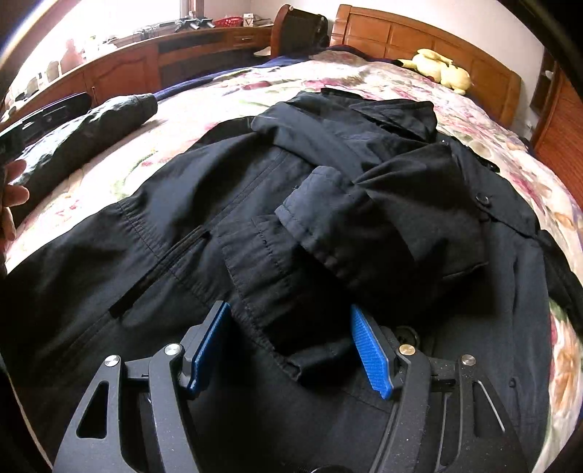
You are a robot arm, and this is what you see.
Question: Is it the spot at [370, 397] or the spot at [289, 114] that's farther from the camera?
Answer: Of the pair the spot at [370, 397] and the spot at [289, 114], the one farther out is the spot at [289, 114].

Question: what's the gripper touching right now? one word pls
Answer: fabric

Question: Figure out whether the folded sleeve near [310, 203] or the spot at [161, 249] is nearer the camera.
Answer: For the spot at [161, 249] versus the folded sleeve near [310, 203], closer to the camera is the folded sleeve near [310, 203].

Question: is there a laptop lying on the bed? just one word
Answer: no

Question: Seen from the camera, which is farther off, the spot at [247, 378] or the spot at [373, 161]?
Answer: Comparing the spot at [247, 378] with the spot at [373, 161], the object at greater depth is the spot at [373, 161].

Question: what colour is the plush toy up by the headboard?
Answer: pale yellow

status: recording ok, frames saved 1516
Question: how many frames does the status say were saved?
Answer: it says 1516 frames were saved.

Question: i need the depth for the coat near [328, 182]
[mm]
Answer: The estimated depth of the coat near [328, 182] from the camera is 101 mm.

